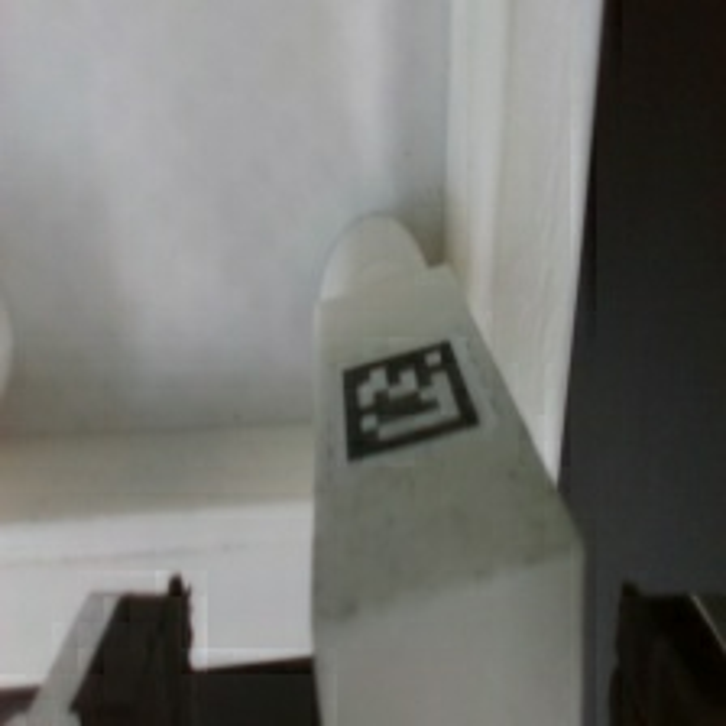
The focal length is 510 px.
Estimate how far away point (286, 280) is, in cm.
14.5
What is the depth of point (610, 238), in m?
0.15
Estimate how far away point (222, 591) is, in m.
0.14
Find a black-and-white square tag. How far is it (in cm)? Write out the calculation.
Location: (413, 397)
Endpoints: (347, 416), (465, 382)
Size in the image = √((465 - 347)² + (416 - 382)²) = 123 px
Physical size ≈ 2.1 cm
Depth = focal length × physical size / size in the image = 510 × 2.1 / 123 = 8.7 cm
